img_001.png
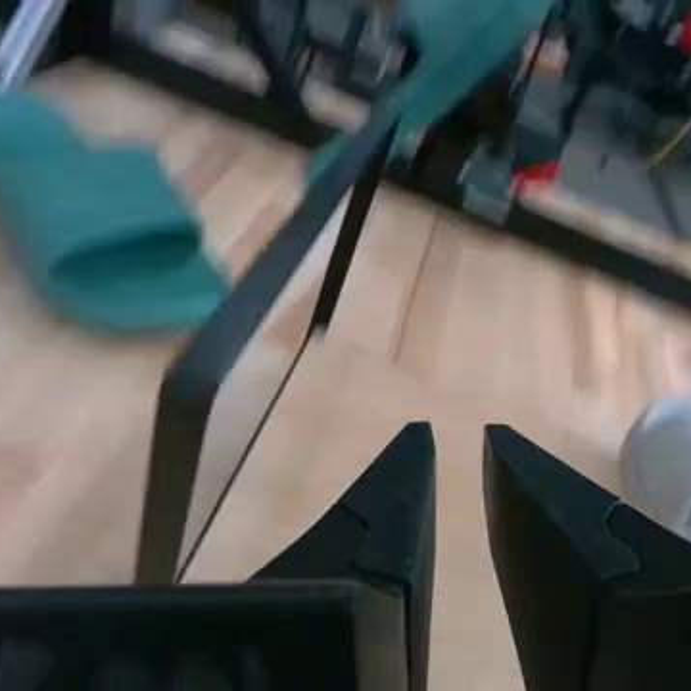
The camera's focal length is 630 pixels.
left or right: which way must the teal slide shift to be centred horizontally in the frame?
Right.
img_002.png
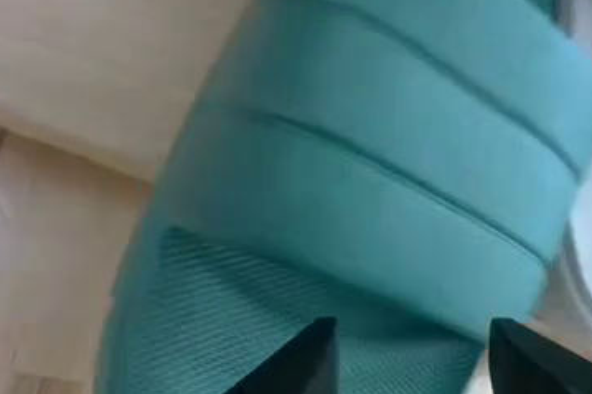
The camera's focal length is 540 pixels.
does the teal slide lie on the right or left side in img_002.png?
Right.
